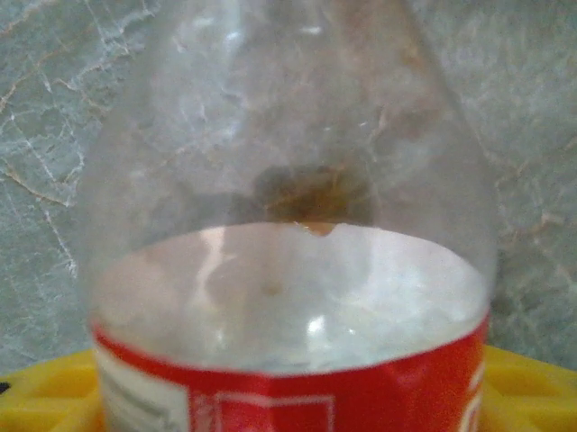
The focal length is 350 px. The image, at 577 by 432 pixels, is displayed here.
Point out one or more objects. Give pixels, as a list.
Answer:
- red-labelled bottle [288, 270]

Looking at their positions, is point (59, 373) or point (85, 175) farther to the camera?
point (85, 175)

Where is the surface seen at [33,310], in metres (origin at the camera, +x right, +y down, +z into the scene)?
(-0.088, 0.033, 0.119)

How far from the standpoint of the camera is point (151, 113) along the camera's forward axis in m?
0.096

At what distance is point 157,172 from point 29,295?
6.7 centimetres

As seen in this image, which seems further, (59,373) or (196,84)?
(196,84)

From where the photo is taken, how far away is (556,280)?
0.270 feet

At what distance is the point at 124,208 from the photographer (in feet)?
0.340

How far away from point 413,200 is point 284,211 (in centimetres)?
3.3

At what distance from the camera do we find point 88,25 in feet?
0.312

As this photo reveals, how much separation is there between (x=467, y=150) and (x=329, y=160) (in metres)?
0.032

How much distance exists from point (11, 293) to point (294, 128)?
0.113m

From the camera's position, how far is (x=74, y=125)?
4.02 inches

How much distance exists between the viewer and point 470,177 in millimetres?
82

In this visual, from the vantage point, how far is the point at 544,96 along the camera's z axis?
0.249 feet

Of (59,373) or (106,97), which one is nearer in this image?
(59,373)

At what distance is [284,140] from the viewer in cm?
9.0

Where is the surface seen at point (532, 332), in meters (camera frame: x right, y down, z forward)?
(0.059, 0.029, 0.086)
